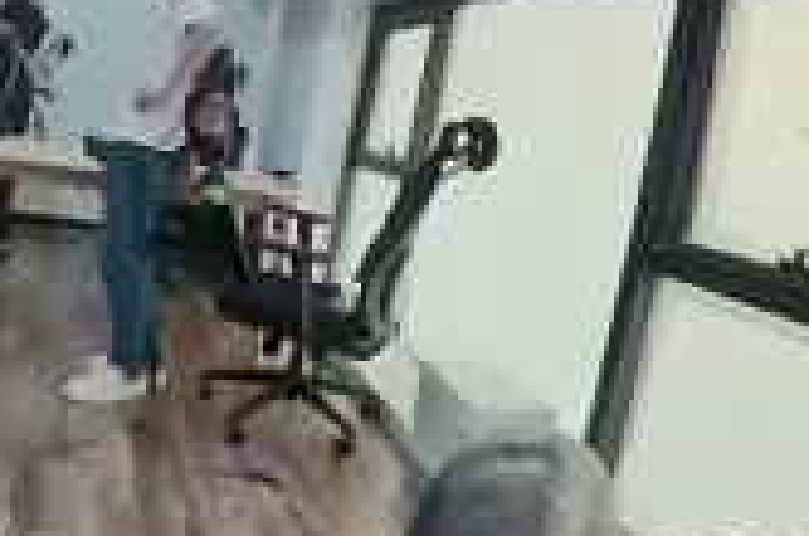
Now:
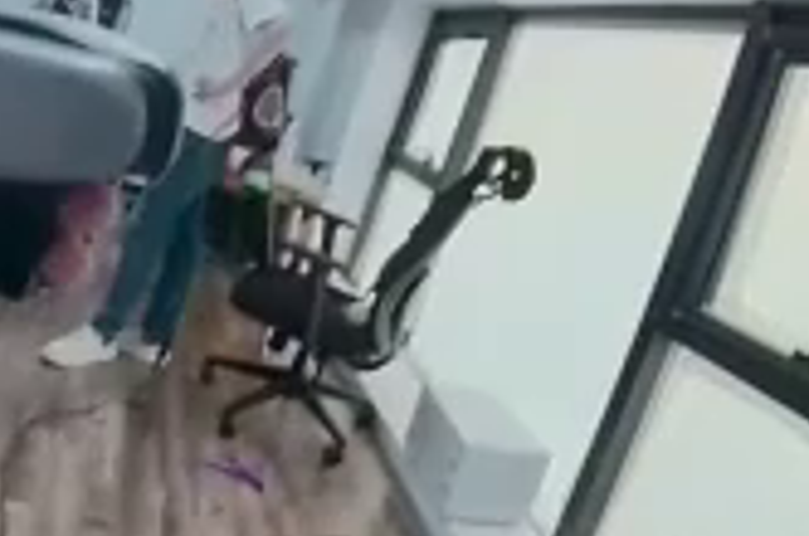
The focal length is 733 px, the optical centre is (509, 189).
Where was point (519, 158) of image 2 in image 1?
[480, 127]
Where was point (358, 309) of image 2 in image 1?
[345, 299]
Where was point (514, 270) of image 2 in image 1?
[494, 242]
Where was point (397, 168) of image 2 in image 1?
[361, 163]
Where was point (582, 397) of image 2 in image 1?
[578, 348]
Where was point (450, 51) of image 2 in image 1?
[397, 42]
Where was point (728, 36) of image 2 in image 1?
out of view
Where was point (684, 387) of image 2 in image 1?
[677, 316]
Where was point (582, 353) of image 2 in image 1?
[570, 308]
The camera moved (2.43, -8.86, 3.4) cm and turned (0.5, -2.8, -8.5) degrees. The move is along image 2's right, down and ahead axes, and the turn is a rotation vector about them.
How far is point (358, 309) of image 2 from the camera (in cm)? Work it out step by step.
In image 1: (345, 299)
Lens distortion: small
Corrected for the turn = (345, 299) rotated by (-0.5, 2.8, 8.5) degrees = (367, 282)
Parallax in y = 282 − 309 = -27 px
Pixels from centre = 282 − 189 = 93 px
Depth = (focal length × move down − pixels from centre × move ahead) ÷ parallax = (733 × (-8.86) − 93 × 3.4) ÷ (-27) = (-6494.38 − 316.2) ÷ (-27) = -6810.58 ÷ (-27) = 252.2 cm
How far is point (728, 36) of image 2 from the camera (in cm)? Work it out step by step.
In image 1: out of view, so can't triangulate
Depth ≈ 215.8 cm
